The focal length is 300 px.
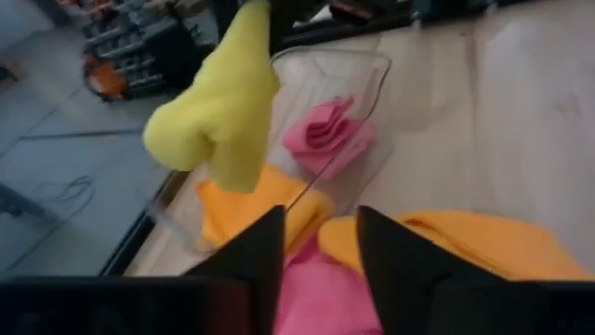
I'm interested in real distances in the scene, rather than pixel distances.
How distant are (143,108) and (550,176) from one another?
3.256m

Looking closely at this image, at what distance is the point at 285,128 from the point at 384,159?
0.170 m

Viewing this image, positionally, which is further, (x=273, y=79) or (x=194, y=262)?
(x=194, y=262)

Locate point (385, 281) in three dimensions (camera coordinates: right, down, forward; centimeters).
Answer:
(2.3, 3.0, 8.2)

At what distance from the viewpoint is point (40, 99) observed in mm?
3928

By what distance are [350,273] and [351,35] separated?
0.485m

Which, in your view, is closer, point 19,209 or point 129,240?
point 129,240

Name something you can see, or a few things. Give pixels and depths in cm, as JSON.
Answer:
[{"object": "pink cloth", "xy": [320, 298], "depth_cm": 22.1}]

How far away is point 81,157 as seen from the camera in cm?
269.7

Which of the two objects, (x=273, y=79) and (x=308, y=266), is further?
(x=308, y=266)

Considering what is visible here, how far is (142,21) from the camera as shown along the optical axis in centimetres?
231.8

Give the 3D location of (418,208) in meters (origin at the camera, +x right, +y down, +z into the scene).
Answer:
(0.115, 0.037, 0.290)

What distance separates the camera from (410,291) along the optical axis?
0.223 ft

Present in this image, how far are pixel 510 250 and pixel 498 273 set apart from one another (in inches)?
0.81

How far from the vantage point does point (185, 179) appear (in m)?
0.465

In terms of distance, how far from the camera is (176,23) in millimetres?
2113

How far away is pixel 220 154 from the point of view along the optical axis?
0.166 m

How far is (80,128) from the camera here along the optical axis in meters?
3.139
